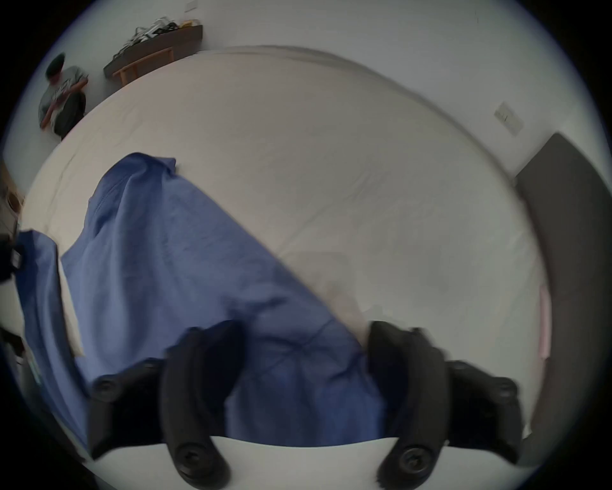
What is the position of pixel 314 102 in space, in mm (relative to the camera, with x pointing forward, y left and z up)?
(231, -13, 228)

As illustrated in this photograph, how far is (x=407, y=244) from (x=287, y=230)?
0.101 meters

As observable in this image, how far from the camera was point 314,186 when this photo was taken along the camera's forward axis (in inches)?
5.88

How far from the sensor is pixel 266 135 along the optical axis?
6.80 inches

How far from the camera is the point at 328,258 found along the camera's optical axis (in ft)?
0.406

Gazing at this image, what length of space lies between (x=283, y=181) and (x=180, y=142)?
0.465 ft

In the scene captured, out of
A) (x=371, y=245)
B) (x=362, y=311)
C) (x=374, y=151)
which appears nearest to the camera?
(x=362, y=311)

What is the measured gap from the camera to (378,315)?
0.365ft

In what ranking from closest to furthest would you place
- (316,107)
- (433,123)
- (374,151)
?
(374,151), (316,107), (433,123)

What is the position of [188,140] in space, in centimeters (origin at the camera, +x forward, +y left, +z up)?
(15.6, 13.4, 12.0)

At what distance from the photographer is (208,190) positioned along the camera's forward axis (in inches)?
5.21

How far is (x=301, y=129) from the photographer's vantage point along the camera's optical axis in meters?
0.186

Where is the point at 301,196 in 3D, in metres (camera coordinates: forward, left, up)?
(0.142, 0.004, 0.039)

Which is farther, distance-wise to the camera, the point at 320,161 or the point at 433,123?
the point at 433,123

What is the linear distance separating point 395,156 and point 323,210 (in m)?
0.145

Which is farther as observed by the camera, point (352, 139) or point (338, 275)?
point (352, 139)

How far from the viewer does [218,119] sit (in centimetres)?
17.8

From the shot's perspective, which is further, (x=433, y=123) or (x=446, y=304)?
(x=433, y=123)

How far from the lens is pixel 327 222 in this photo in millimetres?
136

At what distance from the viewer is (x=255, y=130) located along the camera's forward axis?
17.4cm

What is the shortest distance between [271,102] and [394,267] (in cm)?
27.1

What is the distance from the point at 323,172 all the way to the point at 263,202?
0.064 meters

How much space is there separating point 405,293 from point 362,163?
136mm
